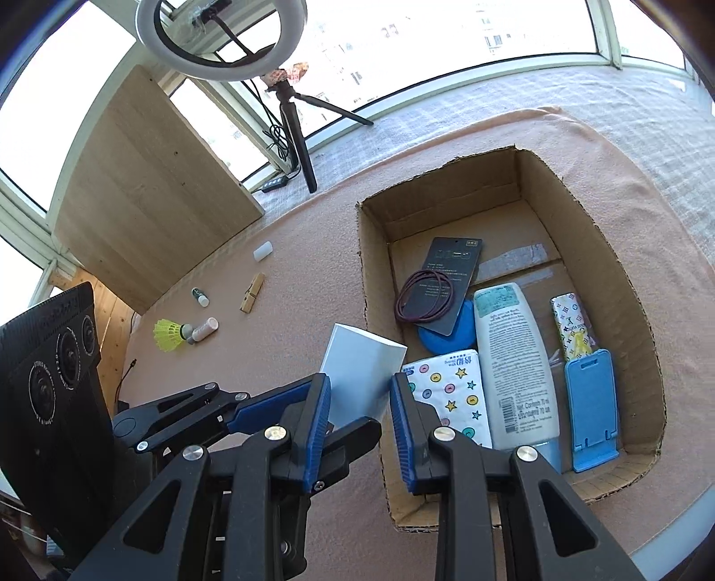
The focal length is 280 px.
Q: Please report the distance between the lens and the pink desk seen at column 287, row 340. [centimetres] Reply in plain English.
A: Measured from the camera, the pink desk seen at column 287, row 340 is 29.9 centimetres away.
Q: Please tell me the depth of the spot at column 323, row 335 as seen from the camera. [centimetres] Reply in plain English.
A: The distance from the camera to the spot at column 323, row 335 is 27.8 centimetres.
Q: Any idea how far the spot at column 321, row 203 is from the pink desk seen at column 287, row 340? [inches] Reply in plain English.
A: The 3D distance between the spot at column 321, row 203 and the pink desk seen at column 287, row 340 comes to 8.3 inches.
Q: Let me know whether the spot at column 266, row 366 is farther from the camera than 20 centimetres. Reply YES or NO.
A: YES
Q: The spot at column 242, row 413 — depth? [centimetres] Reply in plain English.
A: The depth of the spot at column 242, row 413 is 11.7 centimetres.
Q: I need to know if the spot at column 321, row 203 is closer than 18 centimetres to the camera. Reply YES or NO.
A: NO
